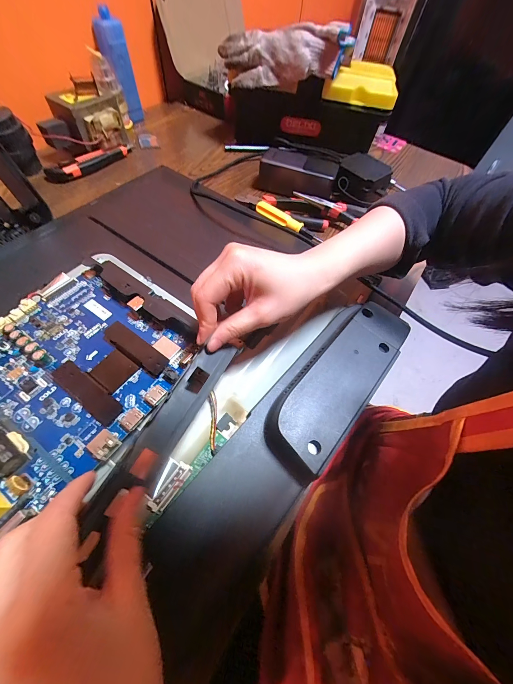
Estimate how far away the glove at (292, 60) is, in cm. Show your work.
Edges: (218, 53), (351, 34)
True size ≈ 21.6 cm
Size in the image = √((351 - 218)² + (53 - 34)²) = 134 px
Focal length ≈ 270 px
Distance from the camera = focal length × true size / size in the image = 270 × 21.6 / 134 = 43.5 cm
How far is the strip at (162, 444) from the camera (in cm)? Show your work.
Edges: (225, 348), (84, 585)
True size ≈ 19.2 cm
Size in the image = √((225 - 84)² + (585 - 348)²) = 276 px
Distance from the camera = focal length × true size / size in the image = 270 × 19.2 / 276 = 18.8 cm
